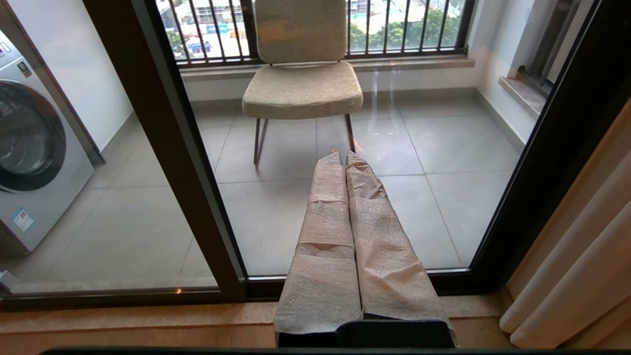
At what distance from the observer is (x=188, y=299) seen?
1.174 m

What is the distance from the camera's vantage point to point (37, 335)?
3.569 feet

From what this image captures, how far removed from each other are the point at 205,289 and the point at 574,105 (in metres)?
1.157

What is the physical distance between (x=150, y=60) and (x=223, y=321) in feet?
2.972

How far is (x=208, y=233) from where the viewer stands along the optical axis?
93.2 centimetres

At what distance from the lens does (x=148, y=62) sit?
60.4 centimetres

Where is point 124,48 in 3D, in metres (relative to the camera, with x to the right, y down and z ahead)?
(-0.351, -0.246, 0.586)

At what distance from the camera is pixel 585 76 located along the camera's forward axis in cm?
52.2

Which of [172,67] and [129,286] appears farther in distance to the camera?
[129,286]

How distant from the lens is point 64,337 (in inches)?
42.87

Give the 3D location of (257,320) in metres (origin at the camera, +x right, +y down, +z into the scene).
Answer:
(-0.211, 0.494, 1.146)

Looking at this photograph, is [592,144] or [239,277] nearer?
[592,144]

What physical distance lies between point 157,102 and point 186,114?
69 mm

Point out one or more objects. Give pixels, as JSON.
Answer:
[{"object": "washing machine", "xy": [29, 147]}]

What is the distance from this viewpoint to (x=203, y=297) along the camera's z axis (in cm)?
116.7

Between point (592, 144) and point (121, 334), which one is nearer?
point (592, 144)

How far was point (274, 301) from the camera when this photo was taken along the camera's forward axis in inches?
47.33

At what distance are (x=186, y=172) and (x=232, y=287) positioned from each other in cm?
52.1
